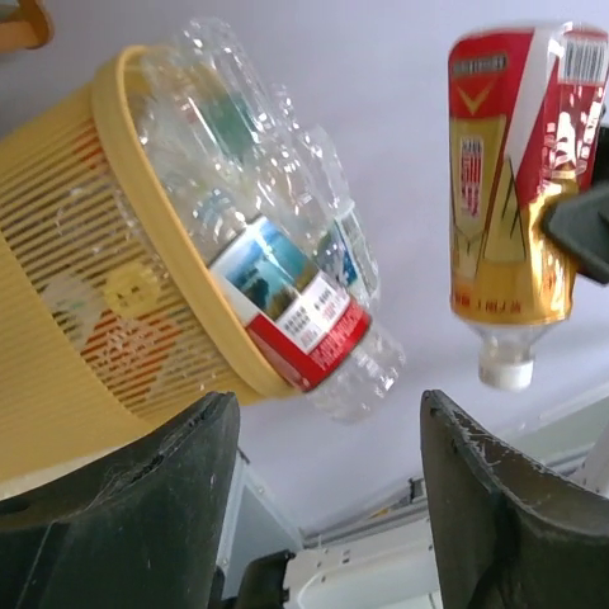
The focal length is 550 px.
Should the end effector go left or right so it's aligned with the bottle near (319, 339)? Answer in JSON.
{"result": "left"}
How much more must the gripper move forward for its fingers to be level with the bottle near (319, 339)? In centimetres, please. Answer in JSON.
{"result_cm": 11.3}
